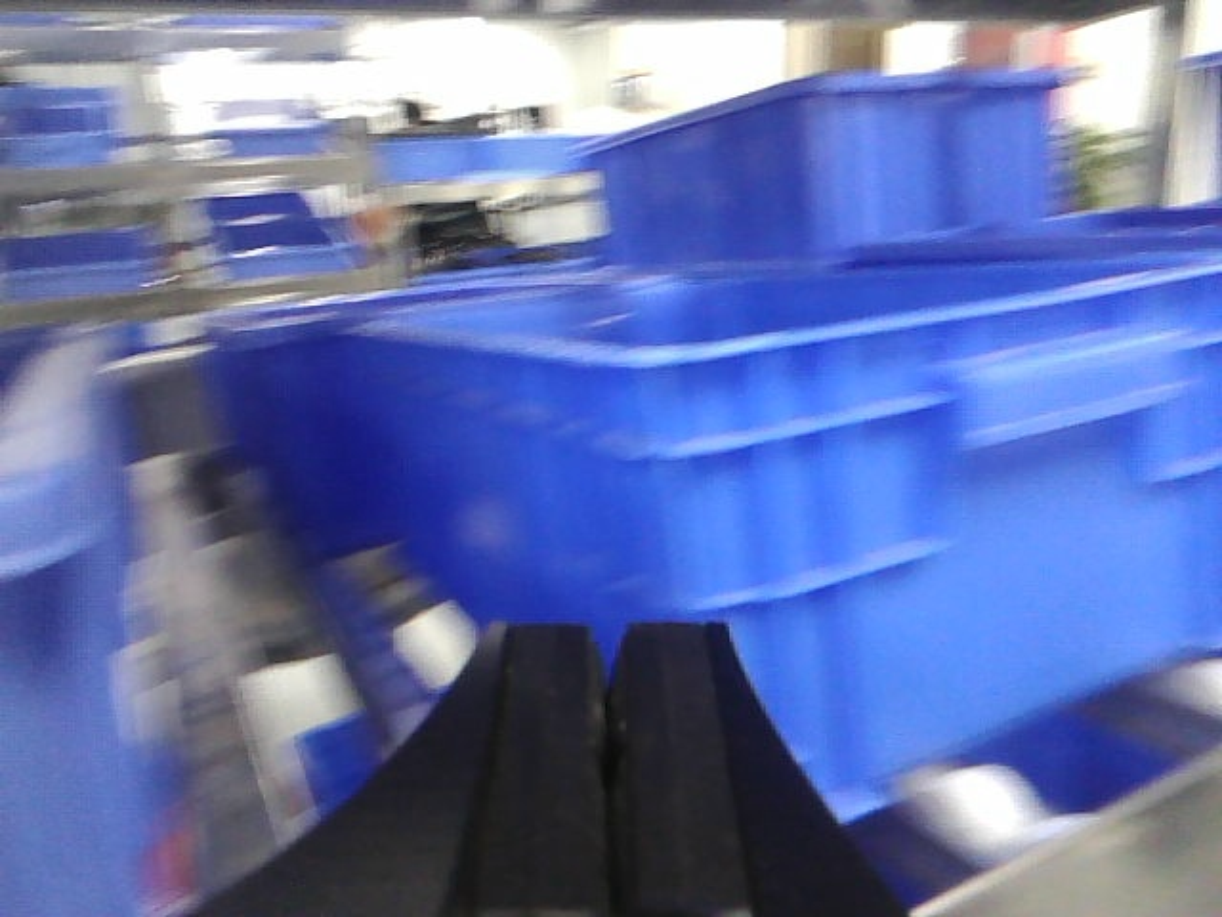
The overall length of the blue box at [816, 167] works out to 443 mm.
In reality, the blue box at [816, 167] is 150 mm wide.
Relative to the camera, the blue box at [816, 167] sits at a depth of 850 mm.
